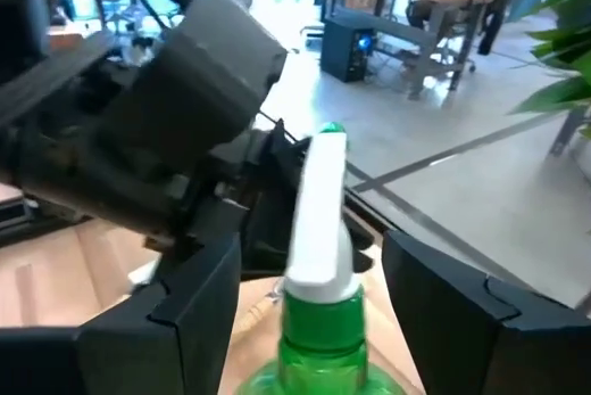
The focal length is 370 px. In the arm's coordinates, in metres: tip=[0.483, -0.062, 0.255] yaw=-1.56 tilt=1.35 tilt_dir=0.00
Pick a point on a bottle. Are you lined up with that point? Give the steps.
Bottle: pixel (321, 365)
Where the gripper would land if lowered vertically: (320, 249)
Gap right in the image ≈ 0.001 m
Gap up in the image ≈ -0.014 m
Image right, in the arm's axes = (cos(yaw), sin(yaw)) = (cos(-1.56), sin(-1.56)) = (0.011, -1.000)
Image up, in the arm's axes = (-sin(yaw), cos(yaw)) = (1.000, 0.011)
Move = gap right × image right + gap up × image up = 0.001 × (0.011, -1.000) + (-0.014) × (1.000, 0.011) = (-0.014, -0.001) m
Goal = tip + move = (0.483, -0.062) + (-0.014, -0.001) = (0.469, -0.063) m
Distance to move = √((-0.014)² + (-0.001)²) = 0.014 m
Lined up (within 0.02 m)? 0.014 < 0.02, so yes
